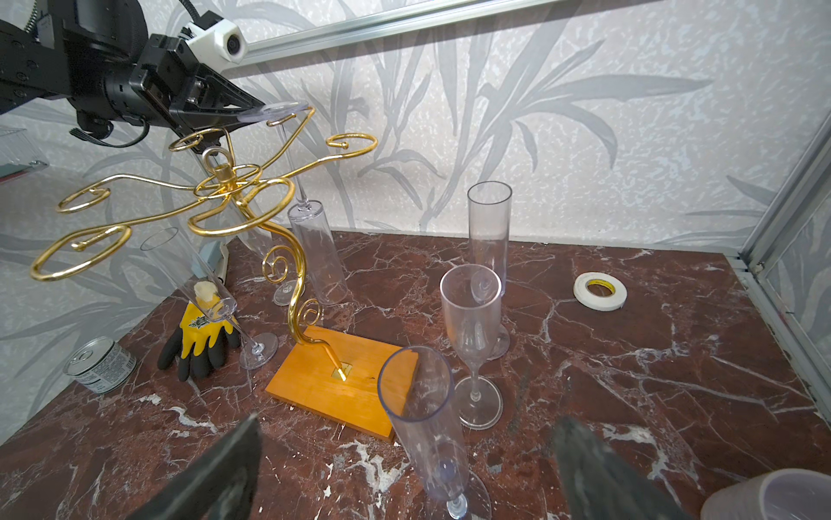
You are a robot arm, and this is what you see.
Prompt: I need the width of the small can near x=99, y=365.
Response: 9.5 centimeters.

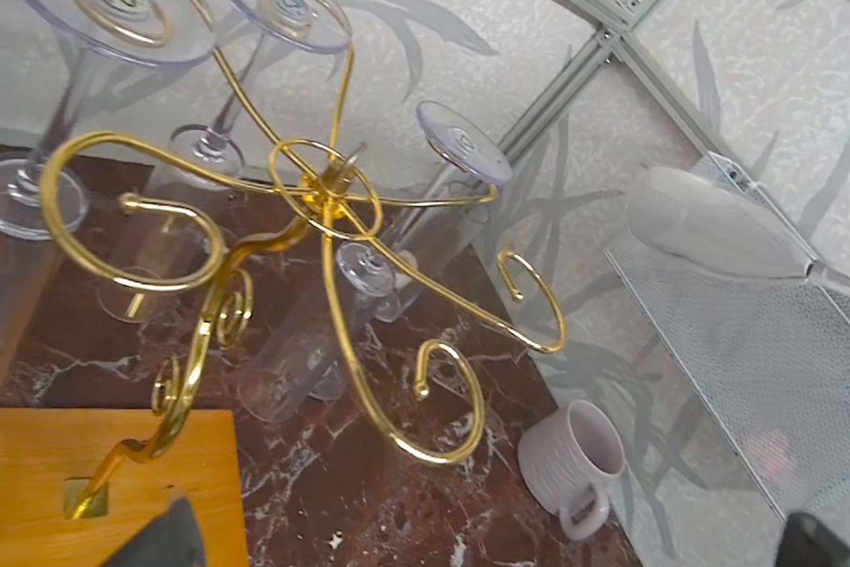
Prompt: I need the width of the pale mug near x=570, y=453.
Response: 12.0 centimeters.

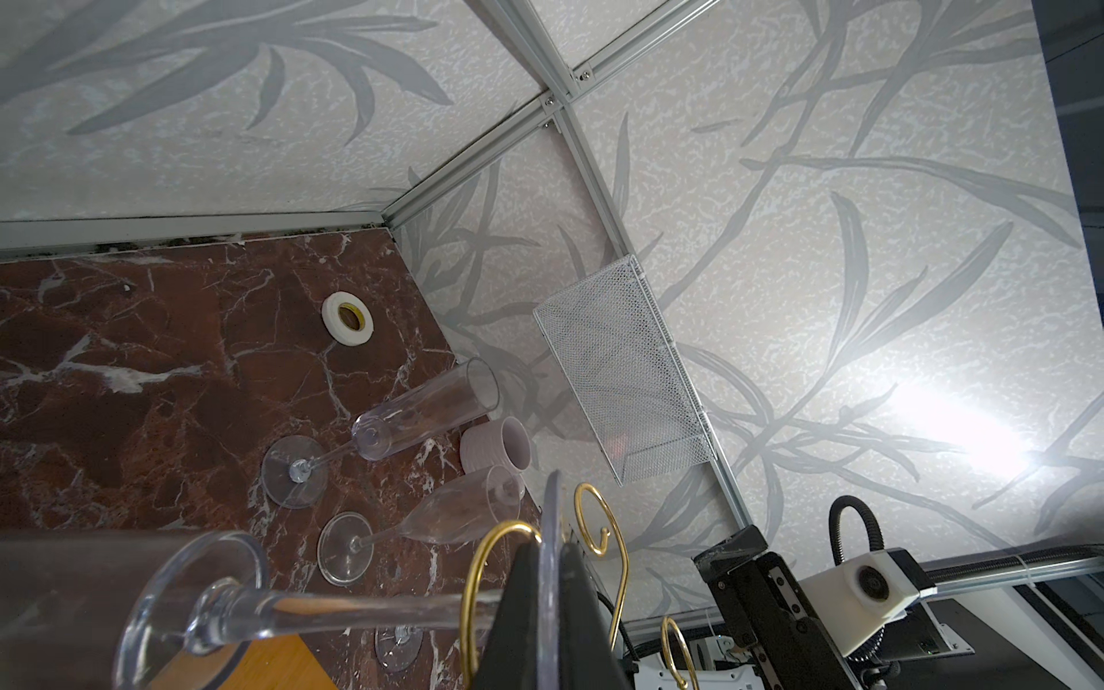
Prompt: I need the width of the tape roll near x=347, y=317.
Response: 6.4 centimeters.

